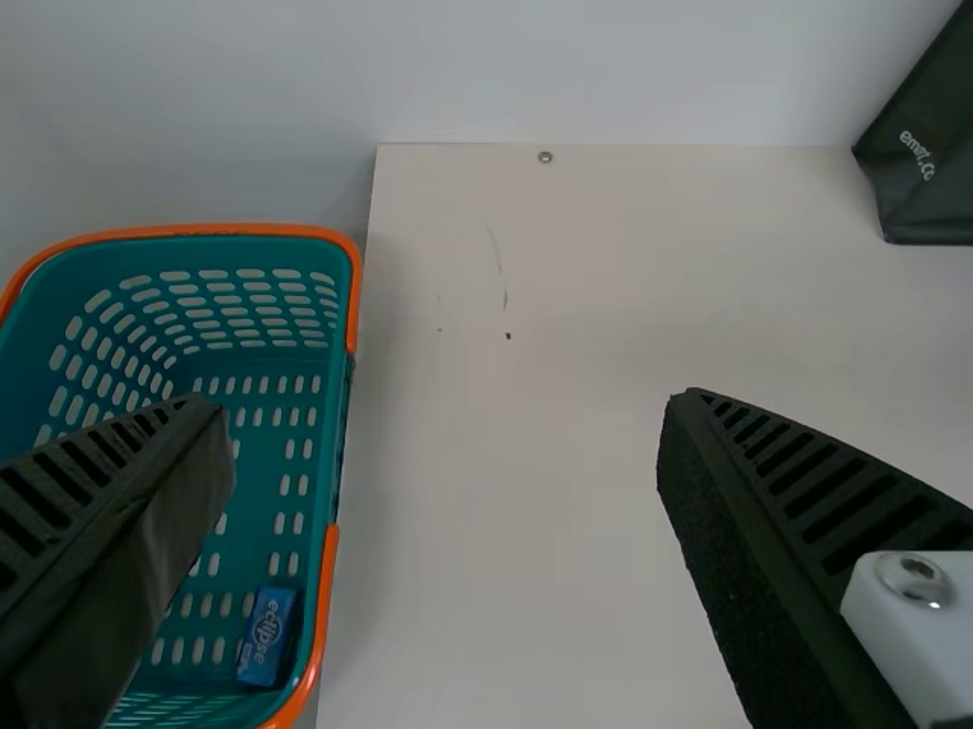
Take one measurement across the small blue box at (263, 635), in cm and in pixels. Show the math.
Actual span ≈ 3.7 cm
Edge pixels: (245, 631), (286, 640)
Span in pixels = sqrt((286 - 245)^2 + (640 - 631)^2) = 42 px
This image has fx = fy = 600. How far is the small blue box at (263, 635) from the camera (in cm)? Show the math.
Distance from the camera = focal length * actual span / span in pixels = 600 * 3.7 / 42 = 52.9 cm
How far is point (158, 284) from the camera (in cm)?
54.0
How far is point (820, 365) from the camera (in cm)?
48.8
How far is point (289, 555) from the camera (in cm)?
55.1
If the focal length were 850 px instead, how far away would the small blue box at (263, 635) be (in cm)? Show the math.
Distance from the camera = focal length * actual span / span in pixels = 850 * 3.7 / 42 = 74.9 cm
